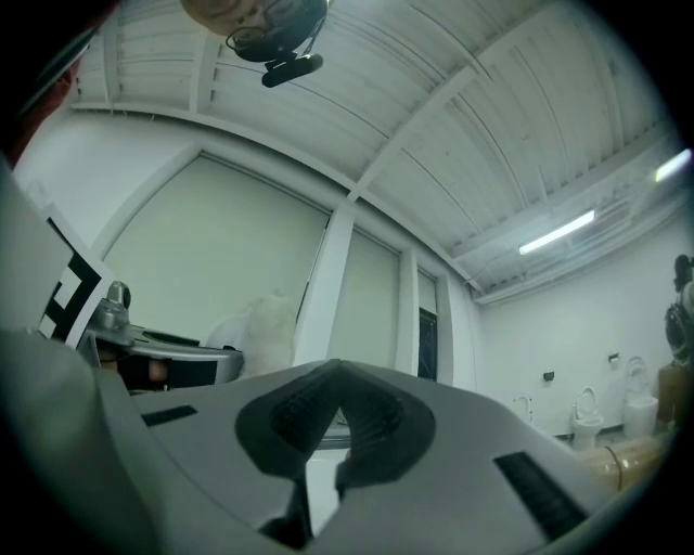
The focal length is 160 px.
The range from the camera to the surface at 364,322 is 1.41m.
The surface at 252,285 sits 1.04m from the camera.
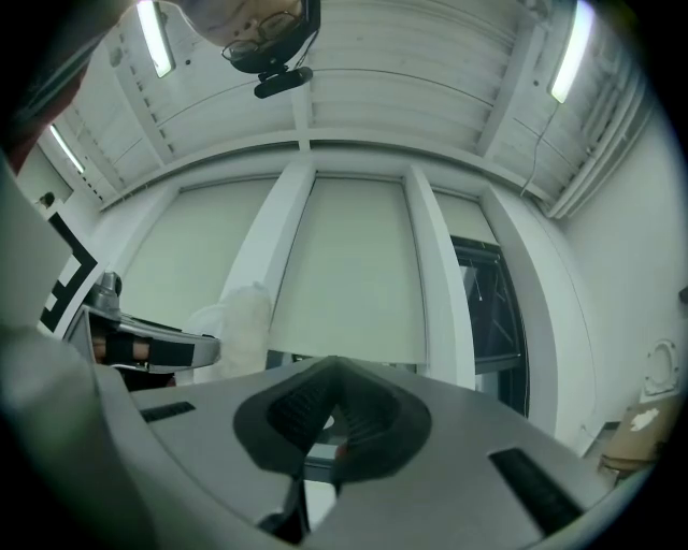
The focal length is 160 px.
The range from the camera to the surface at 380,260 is 0.91m.
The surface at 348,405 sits 0.09m from the camera.
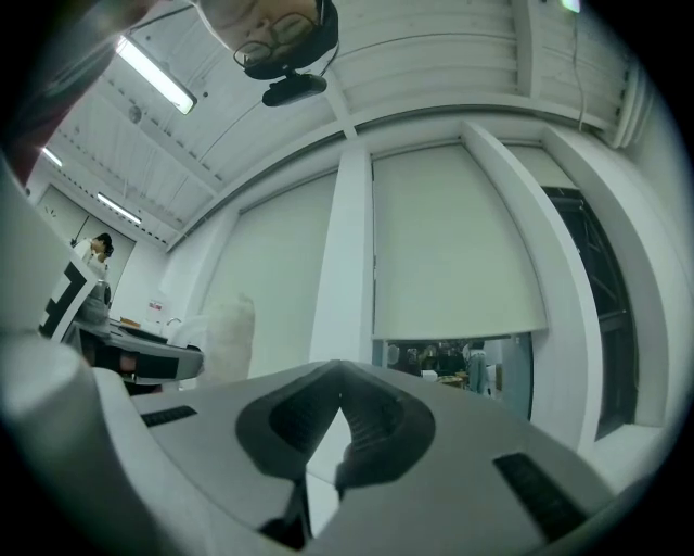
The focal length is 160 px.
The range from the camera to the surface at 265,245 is 1.30m.
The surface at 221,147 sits 1.28m from the camera.
